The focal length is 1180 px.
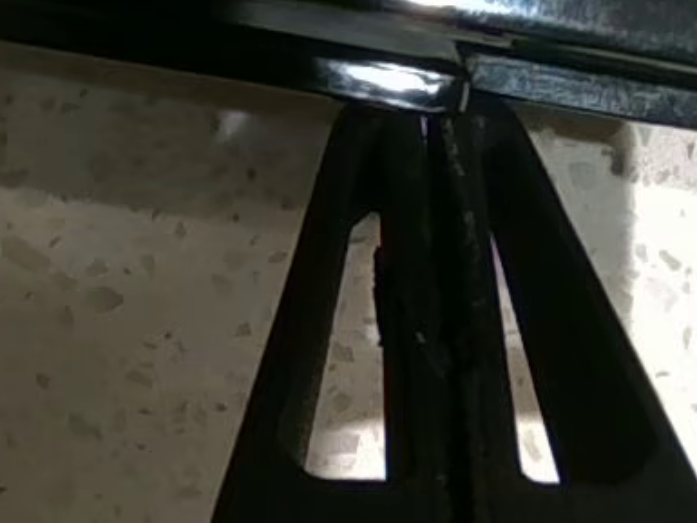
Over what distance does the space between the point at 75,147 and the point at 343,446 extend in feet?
0.178

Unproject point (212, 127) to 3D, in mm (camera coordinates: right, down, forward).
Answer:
(-18, -18, 155)

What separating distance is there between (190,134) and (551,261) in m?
0.064

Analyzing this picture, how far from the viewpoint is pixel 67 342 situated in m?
0.164

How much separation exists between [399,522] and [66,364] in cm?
9.3

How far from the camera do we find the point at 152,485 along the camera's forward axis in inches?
6.77

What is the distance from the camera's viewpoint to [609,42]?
3.49 inches

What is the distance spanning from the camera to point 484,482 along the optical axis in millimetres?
85

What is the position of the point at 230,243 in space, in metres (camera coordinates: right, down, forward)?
(-0.016, -0.003, 0.161)

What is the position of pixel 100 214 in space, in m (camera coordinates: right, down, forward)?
(-0.033, -0.007, 0.158)

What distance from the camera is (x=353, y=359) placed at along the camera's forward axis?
0.520 ft

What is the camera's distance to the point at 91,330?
16.3cm

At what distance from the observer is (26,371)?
165 mm

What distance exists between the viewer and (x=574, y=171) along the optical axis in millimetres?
162

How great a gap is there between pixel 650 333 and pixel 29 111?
0.092 meters

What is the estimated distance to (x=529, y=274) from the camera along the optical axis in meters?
0.108
